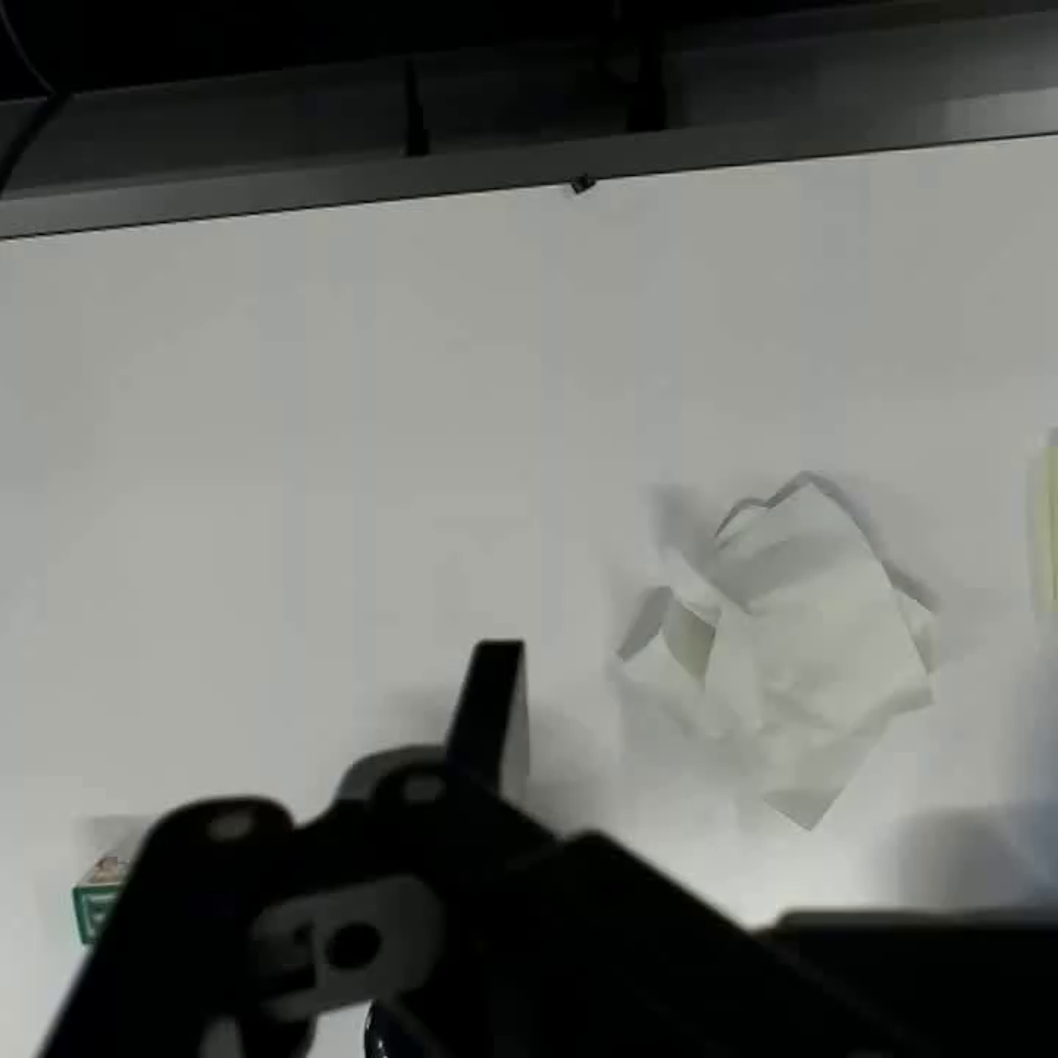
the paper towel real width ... 0.12 m
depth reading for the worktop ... 0.50 m
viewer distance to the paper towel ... 0.51 m
